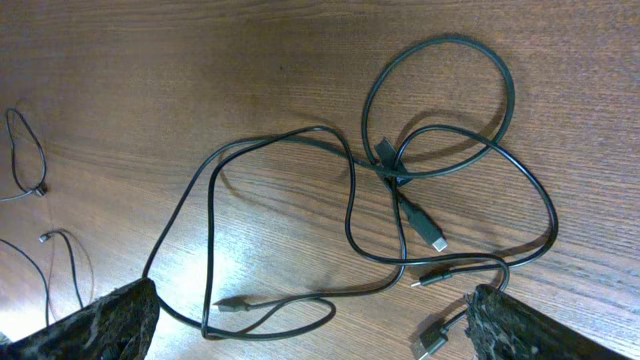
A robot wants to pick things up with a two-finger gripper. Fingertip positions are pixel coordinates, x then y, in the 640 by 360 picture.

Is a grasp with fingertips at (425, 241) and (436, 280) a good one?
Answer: Yes

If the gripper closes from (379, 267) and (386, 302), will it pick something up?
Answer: No

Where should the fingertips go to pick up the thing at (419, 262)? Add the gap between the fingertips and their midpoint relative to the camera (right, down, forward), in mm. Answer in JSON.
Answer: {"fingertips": [[423, 241], [433, 280]], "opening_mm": 27, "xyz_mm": [77, 57, 224]}

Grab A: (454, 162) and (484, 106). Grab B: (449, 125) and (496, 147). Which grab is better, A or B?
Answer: A

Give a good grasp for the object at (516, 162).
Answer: [[468, 157], [488, 118]]

